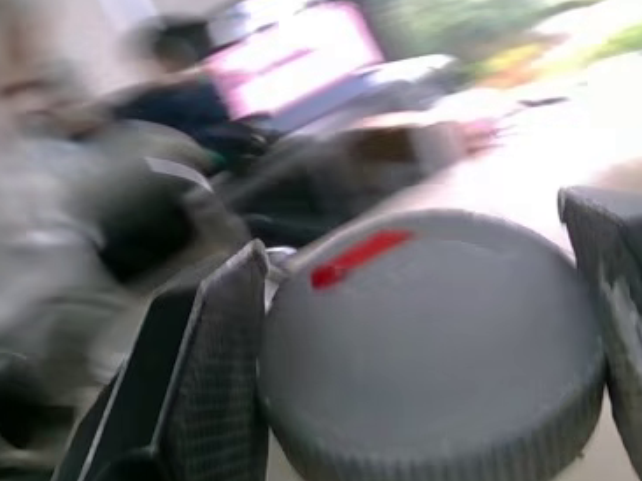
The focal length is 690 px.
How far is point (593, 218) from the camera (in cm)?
8.7
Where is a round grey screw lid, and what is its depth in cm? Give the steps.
Pixel: (430, 357)
Opposite edges: (258, 380), (604, 349)
Apparent size = √((604 - 258)² + (380 - 349)²) = 347 px
Real size ≈ 4.3 cm
Depth = focal length · real size / apparent size = 690 · 4.3 / 347 = 8.6 cm
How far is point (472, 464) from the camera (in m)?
0.074
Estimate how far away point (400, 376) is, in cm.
8.3
